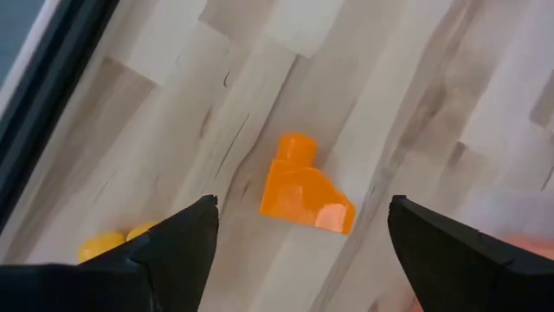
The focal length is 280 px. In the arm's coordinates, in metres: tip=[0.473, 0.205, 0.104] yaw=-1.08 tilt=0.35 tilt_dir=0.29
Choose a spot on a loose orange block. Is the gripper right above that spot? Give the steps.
Loose orange block: pixel (305, 192)
Spot straight below the gripper: (287, 187)
Offset right in the picture ≈ 0.011 m
Offset up in the picture ≈ -0.003 m
Picture right, in the arm's axes = (cos(yaw), sin(yaw)) = (cos(-1.08), sin(-1.08)) = (0.471, -0.882)
Picture up, in the arm's axes = (-sin(yaw), cos(yaw)) = (0.882, 0.471)
Move = offset right × picture right + offset up × picture up = 0.011 × (0.471, -0.882) + (-0.003) × (0.882, 0.471) = (0.003, -0.011) m
New position = tip + move = (0.473, 0.205) + (0.003, -0.011) = (0.476, 0.194) m
Distance to move = √(0.003² + (-0.011)²) = 0.011 m
Lined up (within 0.02 m)? 0.011 < 0.02, so yes
